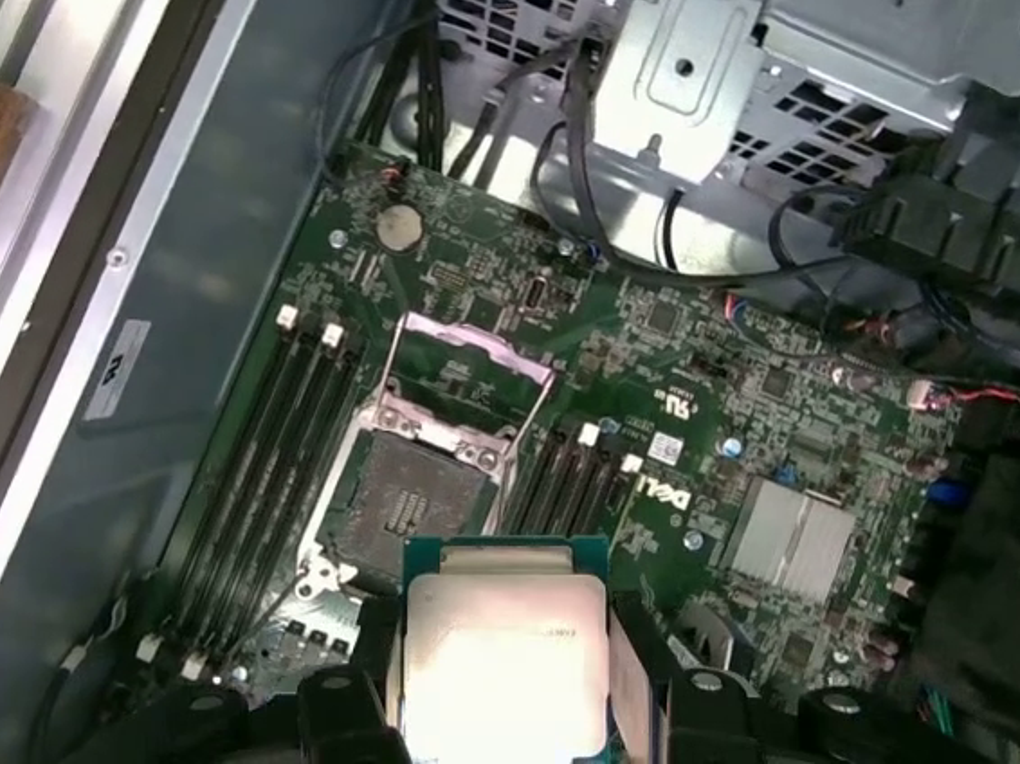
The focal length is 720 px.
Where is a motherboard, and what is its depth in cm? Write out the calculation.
Position in the image: (455, 372)
Edge pixels: (230, 392), (871, 640)
Span in pixels = √((871 - 230)² + (640 - 392)²) = 687 px
True span ≈ 30.1 cm
Depth = focal length · true span / span in pixels = 720 · 30.1 / 687 = 31.5 cm
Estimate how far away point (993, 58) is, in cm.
21.5
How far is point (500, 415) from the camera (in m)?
0.31
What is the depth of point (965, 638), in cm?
26.7
